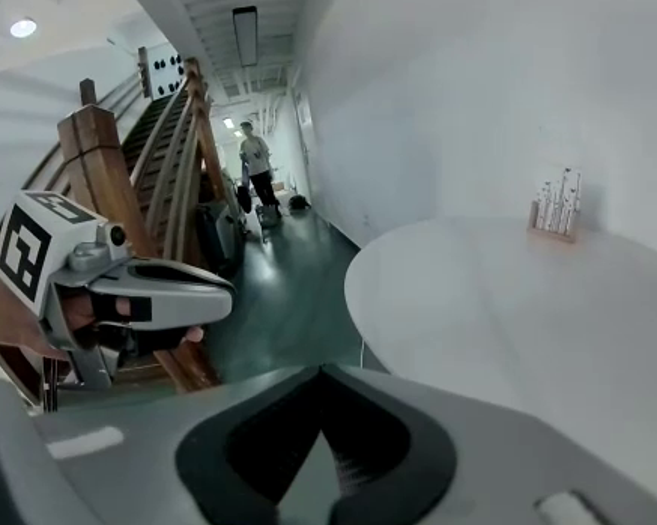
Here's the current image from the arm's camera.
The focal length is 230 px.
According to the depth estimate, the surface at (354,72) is 3.9 ft from the camera.
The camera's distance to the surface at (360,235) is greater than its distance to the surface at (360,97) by 2.6 ft.
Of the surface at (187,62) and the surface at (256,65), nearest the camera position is the surface at (187,62).
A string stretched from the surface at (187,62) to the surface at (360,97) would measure 6.9 ft.
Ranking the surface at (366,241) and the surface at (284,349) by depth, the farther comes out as the surface at (366,241).
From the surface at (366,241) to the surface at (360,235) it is 0.4 ft.
